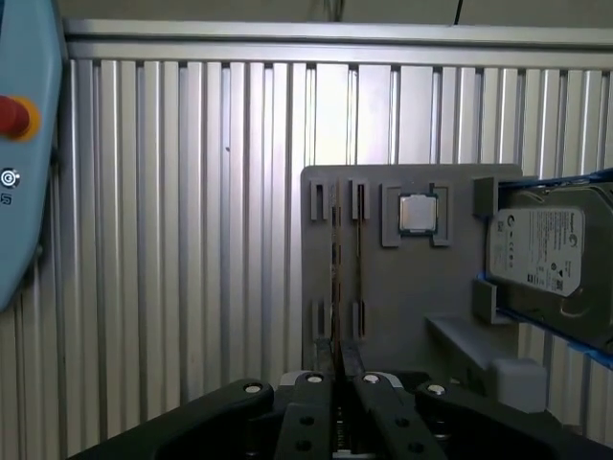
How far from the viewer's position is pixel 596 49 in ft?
1.150

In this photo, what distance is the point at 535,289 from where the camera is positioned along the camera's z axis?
278 millimetres

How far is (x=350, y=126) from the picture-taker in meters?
0.349

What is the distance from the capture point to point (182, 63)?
1.138 ft

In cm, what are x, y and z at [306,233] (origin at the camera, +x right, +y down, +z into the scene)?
(-0.1, -0.1, 35.0)

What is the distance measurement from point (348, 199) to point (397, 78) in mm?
122

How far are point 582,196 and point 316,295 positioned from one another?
218mm

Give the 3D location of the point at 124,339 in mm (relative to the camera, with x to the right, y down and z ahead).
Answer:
(-174, 101, 360)

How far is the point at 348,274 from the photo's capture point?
1.153 ft

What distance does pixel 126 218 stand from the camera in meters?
0.353

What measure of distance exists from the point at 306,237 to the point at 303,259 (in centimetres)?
2.1

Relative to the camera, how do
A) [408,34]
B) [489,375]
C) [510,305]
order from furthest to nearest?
[408,34] → [510,305] → [489,375]

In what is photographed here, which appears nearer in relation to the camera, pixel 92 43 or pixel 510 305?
pixel 510 305

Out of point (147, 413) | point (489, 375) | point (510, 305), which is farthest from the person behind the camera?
point (147, 413)

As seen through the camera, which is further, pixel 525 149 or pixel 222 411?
pixel 525 149

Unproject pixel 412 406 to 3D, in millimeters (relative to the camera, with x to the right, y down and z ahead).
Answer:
(26, 43, 95)

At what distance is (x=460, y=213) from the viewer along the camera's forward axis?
0.348 meters

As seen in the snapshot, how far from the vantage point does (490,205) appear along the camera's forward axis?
0.316 meters

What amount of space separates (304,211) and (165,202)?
130 millimetres

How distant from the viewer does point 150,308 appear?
35.8 cm

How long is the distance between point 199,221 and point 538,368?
28.6 cm

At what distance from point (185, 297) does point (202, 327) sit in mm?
33

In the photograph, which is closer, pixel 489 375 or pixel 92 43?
pixel 489 375
